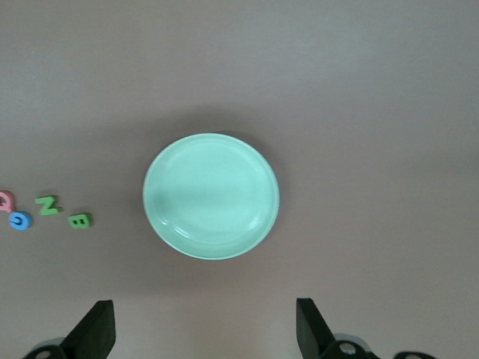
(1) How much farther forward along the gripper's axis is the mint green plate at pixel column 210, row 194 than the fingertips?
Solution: 12.4 in from the fingertips.
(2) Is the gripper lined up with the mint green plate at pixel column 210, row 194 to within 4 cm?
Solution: Yes
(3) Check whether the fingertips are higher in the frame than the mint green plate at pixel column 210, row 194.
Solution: No.
